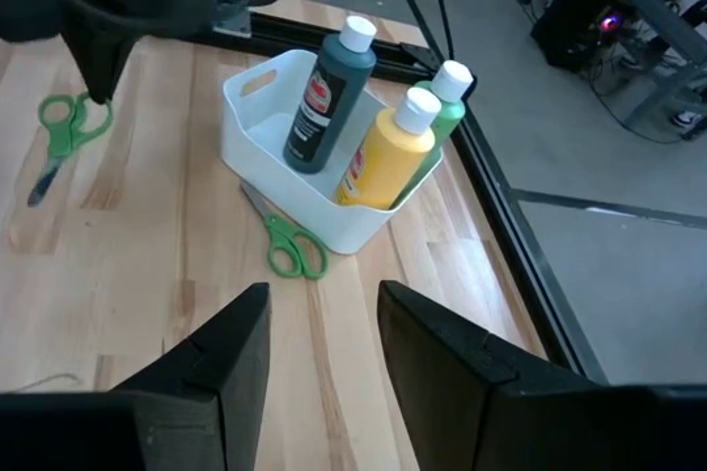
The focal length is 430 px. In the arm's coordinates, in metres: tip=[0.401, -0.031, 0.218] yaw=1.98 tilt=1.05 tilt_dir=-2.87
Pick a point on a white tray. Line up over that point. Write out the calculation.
White tray: at (270, 124)
Going straight down, the gripper lands: below the image
Gap right in the image ≈ 0.012 m
Gap up in the image ≈ 0.348 m
Image right, in the arm's axes = (cos(yaw), sin(yaw)) = (cos(1.98), sin(1.98)) = (-0.398, 0.917)
Image up, in the arm's axes = (-sin(yaw), cos(yaw)) = (-0.917, -0.398)
Move = gap right × image right + gap up × image up = 0.012 × (-0.398, 0.917) + 0.348 × (-0.917, -0.398) = (-0.324, -0.128) m
Target = tip + move = (0.401, -0.031) + (-0.324, -0.128) = (0.077, -0.159) m
Distance to move = √((-0.324)² + (-0.128)²) = 0.348 m
Lined up before the move (within 0.02 m)? 0.348 ≥ 0.02, so no
